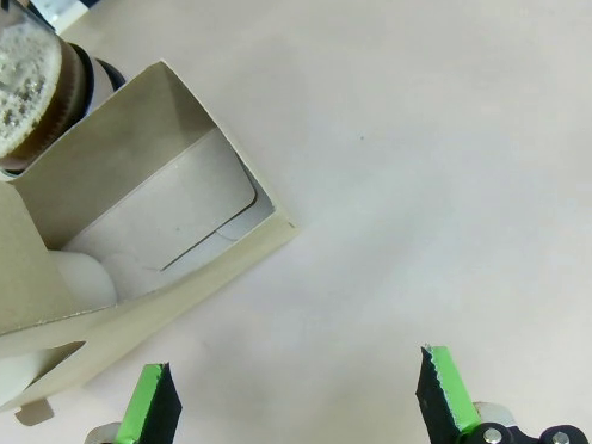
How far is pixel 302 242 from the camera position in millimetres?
244

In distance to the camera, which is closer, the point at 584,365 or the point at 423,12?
the point at 584,365

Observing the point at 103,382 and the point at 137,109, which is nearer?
the point at 137,109

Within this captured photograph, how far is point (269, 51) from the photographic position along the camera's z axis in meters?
0.26

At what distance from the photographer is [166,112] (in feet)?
0.71

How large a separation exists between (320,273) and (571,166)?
0.17 meters

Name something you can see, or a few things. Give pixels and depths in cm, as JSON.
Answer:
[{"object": "carrier", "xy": [148, 229], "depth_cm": 25.7}, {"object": "drink", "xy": [22, 104], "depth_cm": 18.5}]

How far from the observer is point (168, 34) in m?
0.28

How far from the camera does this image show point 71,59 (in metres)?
0.21

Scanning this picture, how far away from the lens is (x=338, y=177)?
0.808 feet

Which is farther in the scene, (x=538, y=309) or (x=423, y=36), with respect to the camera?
(x=423, y=36)

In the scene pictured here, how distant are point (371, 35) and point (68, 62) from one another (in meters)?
0.18

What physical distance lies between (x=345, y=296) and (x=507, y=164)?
12.4 centimetres

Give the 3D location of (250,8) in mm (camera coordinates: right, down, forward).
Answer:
(-31, -146, 271)

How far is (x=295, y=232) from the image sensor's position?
24.1 centimetres

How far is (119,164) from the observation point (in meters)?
0.23

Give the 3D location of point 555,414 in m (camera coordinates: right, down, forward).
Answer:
(0.157, 0.112, 0.208)

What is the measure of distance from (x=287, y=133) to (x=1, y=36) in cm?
16.9
